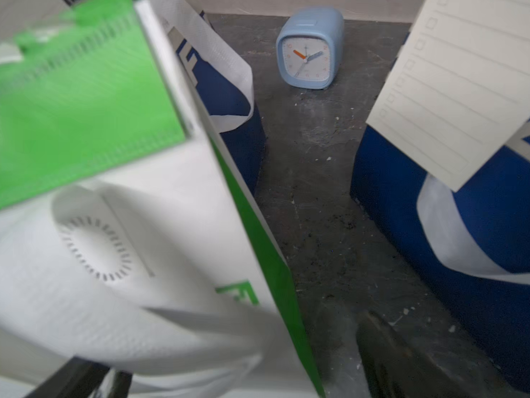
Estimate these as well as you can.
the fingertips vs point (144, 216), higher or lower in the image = lower
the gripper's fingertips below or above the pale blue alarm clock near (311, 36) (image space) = below
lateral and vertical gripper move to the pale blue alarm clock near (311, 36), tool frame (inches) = 3.0 right, then 4.3 up
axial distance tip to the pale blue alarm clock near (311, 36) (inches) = 12.3
